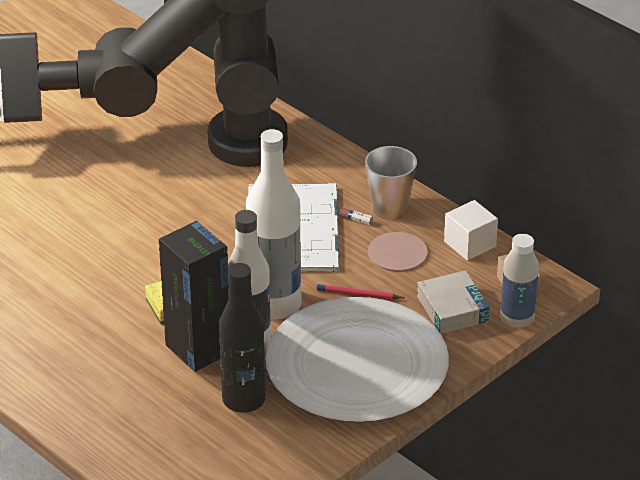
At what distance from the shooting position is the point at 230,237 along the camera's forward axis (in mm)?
3203

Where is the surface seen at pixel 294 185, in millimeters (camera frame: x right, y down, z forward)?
(-39, -84, 3285)

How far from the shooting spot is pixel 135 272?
123.68 inches

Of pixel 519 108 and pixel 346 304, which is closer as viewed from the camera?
pixel 346 304

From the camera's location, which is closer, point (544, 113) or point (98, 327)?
point (98, 327)

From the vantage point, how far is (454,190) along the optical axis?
3.65 metres

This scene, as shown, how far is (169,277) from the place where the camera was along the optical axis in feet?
9.56

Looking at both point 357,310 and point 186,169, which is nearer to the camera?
point 357,310

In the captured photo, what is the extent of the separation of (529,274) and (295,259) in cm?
33.0

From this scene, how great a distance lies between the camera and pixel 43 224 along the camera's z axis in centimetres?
322.9

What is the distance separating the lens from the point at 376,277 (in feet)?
10.27

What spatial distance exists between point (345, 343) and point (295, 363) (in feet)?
0.28

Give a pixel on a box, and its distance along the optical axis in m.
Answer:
(453, 302), 3.043 m

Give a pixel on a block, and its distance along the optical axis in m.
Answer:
(470, 230), 3.127 m

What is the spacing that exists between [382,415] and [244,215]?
12.99 inches

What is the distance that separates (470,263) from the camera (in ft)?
10.35

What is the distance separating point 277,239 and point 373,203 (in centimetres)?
30.3

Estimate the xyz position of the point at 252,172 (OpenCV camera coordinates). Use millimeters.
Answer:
(-106, -106, 3327)

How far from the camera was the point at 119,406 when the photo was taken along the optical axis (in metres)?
2.92
